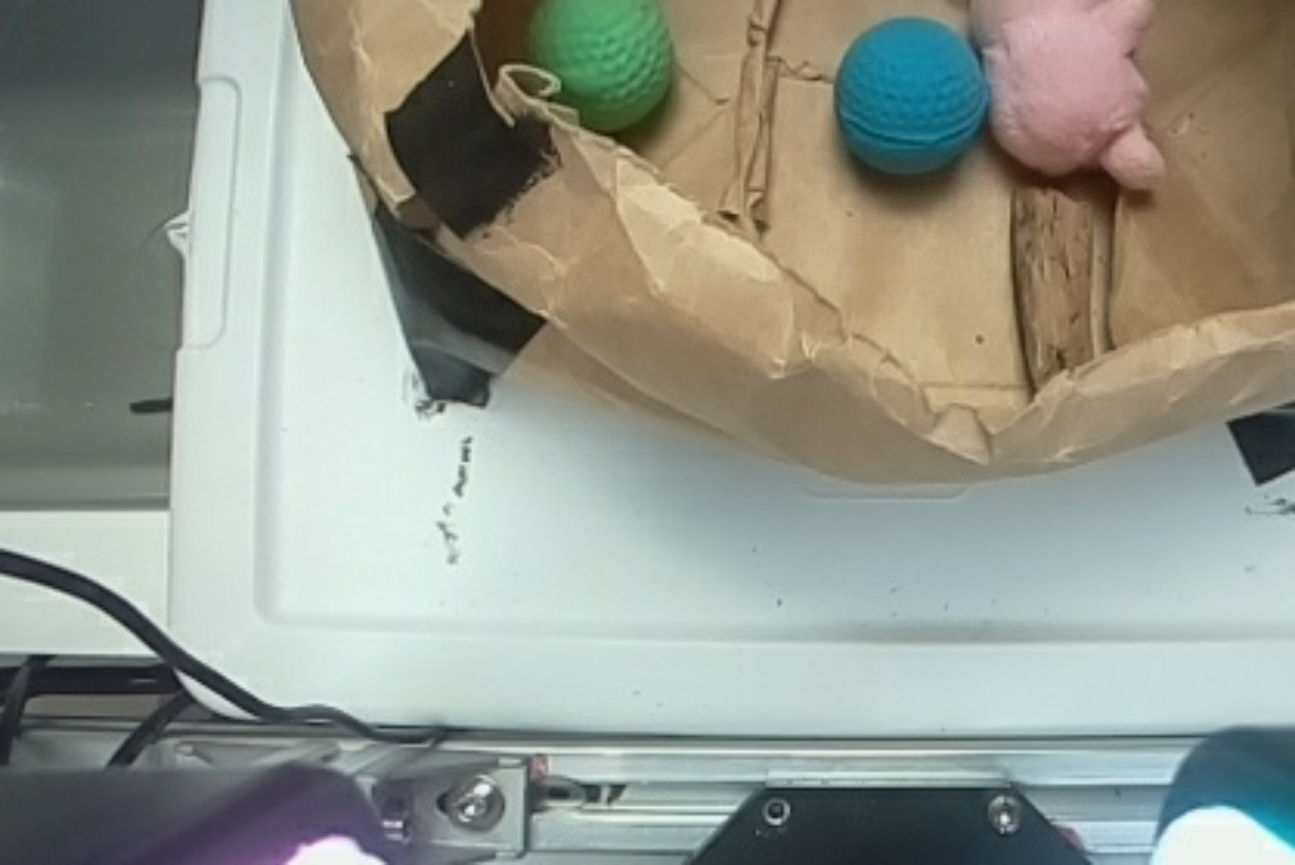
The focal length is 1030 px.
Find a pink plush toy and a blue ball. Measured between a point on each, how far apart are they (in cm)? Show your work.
Pink plush toy: at (1054, 54), depth ≈ 26.2 cm
Blue ball: at (915, 100), depth ≈ 26.2 cm
Offset across the image ≈ 3.9 cm
Depth offset = 26.2 - 26.2 = 0.0 cm
Total distance = √(offset across the image² + depth offset²) = √(3.9² + 0.0²) = 3.9 cm
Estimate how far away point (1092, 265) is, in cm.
28.2
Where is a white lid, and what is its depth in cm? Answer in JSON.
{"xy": [890, 562], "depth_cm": 28.3}
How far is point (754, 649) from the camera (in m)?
0.282
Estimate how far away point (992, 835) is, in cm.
26.2
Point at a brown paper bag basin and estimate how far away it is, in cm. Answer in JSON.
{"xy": [825, 376], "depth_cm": 16.8}
